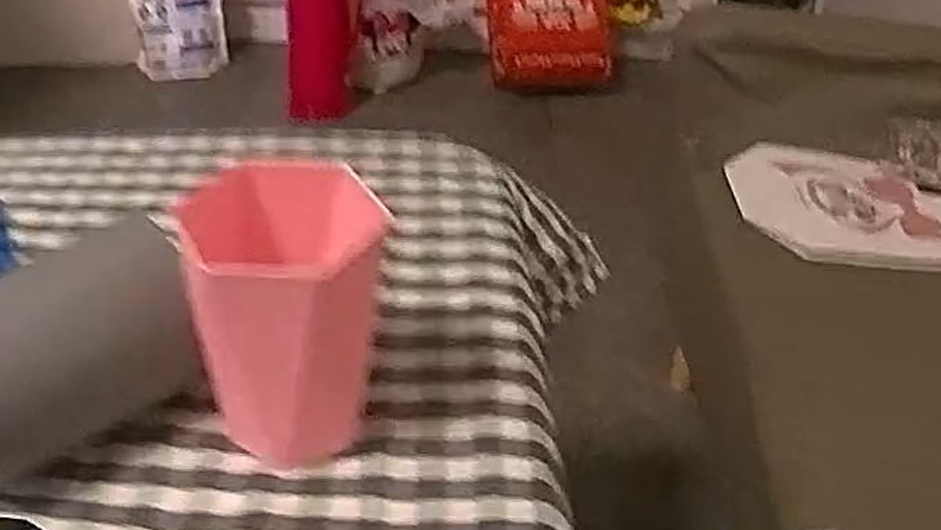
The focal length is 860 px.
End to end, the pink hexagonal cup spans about 0.106 meters.
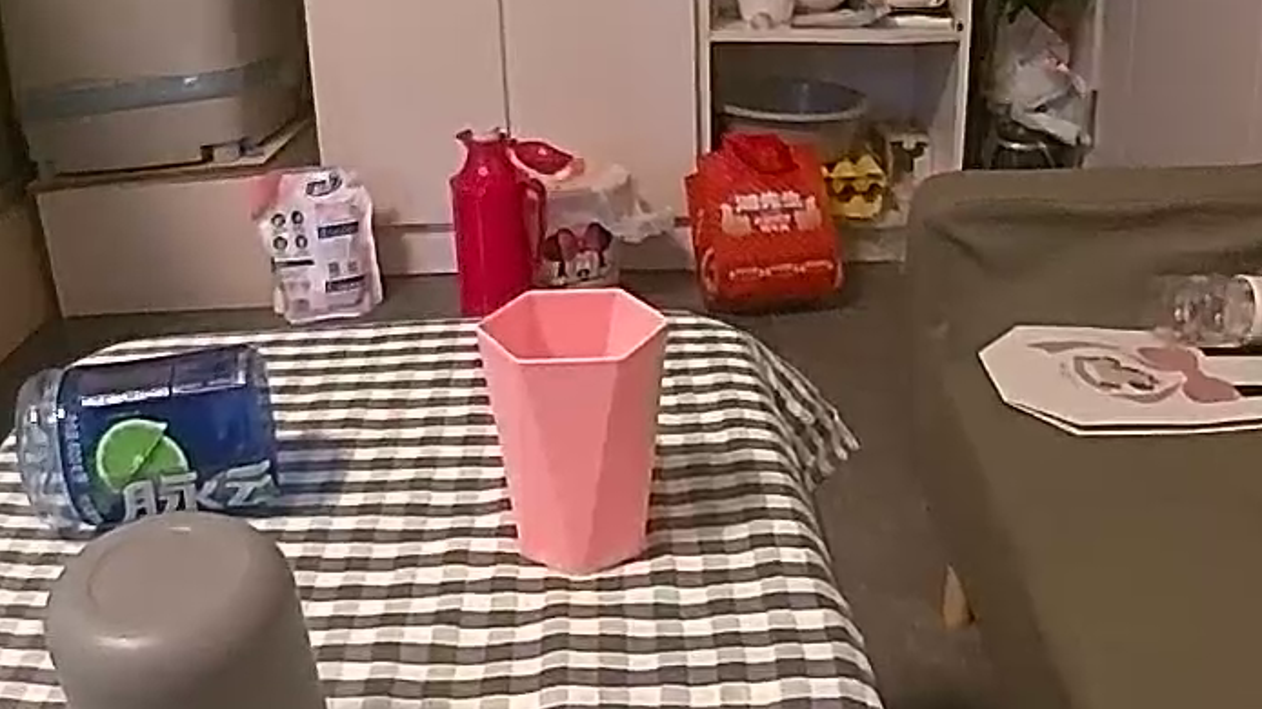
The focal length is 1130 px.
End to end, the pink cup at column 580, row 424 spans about 0.109 meters.
